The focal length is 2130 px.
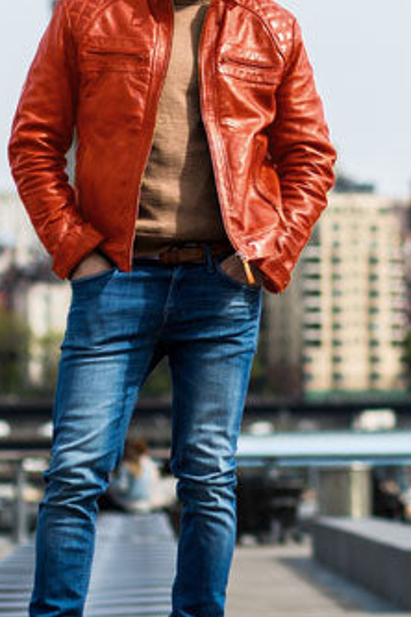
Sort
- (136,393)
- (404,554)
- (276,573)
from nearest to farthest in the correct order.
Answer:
(136,393), (404,554), (276,573)

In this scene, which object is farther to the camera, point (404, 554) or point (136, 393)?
point (404, 554)

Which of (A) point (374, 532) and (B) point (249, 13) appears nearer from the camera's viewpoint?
(B) point (249, 13)

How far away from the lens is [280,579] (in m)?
17.9

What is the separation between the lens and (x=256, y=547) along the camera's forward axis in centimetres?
2438

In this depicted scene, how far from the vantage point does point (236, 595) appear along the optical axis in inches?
624

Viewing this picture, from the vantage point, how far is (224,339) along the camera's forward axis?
508 centimetres

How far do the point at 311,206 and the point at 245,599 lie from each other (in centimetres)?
1046

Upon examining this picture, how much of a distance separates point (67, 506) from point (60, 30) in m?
1.15

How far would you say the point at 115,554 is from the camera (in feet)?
40.6

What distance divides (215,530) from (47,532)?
0.42 meters

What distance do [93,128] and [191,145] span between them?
24 cm

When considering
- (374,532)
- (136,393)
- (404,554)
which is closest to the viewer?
(136,393)

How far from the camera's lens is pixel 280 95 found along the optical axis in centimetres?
529

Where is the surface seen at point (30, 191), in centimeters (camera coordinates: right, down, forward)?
(-42, -28, 510)

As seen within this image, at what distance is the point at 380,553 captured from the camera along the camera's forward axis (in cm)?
1446

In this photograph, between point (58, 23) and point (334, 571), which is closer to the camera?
point (58, 23)

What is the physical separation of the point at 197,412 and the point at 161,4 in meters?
0.99

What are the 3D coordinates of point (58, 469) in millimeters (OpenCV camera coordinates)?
(-341, 373, 4961)

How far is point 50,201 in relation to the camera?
5047mm

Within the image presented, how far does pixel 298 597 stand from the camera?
50.7ft

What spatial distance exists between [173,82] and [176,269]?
0.45 m

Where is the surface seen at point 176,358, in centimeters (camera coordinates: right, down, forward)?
(-7, 12, 515)
